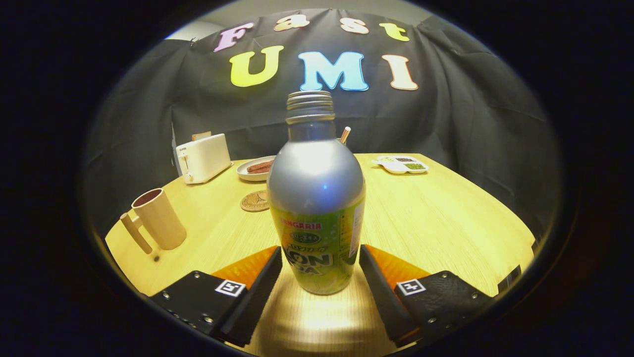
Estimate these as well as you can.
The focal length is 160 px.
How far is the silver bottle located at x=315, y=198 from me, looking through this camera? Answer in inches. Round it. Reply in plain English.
From where the picture was taken, the silver bottle located at x=315, y=198 is about 3 inches away.
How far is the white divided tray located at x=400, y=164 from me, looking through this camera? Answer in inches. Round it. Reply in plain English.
From where the picture was taken, the white divided tray located at x=400, y=164 is about 19 inches away.
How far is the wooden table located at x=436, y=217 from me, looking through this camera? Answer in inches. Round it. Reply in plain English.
From where the picture was taken, the wooden table located at x=436, y=217 is about 9 inches away.
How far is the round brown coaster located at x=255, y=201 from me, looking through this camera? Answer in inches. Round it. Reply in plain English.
From where the picture was taken, the round brown coaster located at x=255, y=201 is about 13 inches away.
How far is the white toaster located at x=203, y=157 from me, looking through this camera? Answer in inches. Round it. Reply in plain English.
From where the picture was taken, the white toaster located at x=203, y=157 is about 18 inches away.
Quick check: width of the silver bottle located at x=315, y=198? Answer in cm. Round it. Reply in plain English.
In reality, the silver bottle located at x=315, y=198 is 6 centimetres wide.
